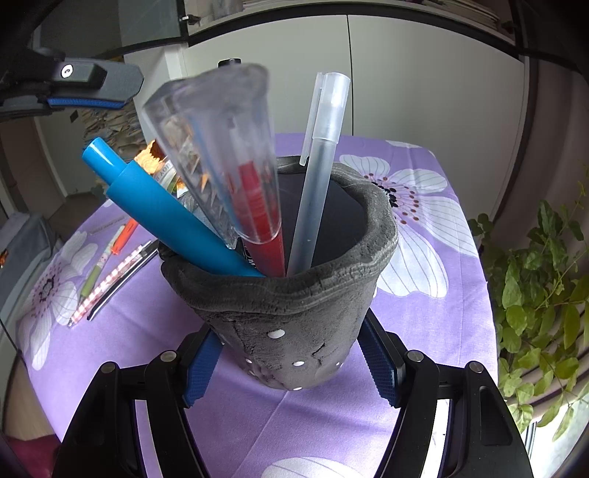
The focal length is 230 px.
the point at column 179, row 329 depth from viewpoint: 0.145 m
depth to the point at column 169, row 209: 0.051 m
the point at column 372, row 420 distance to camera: 0.093 m
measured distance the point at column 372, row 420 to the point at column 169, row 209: 0.134 m
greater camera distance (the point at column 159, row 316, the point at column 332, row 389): The point at column 159, row 316
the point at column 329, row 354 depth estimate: 0.079 m
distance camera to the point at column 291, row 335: 0.060 m
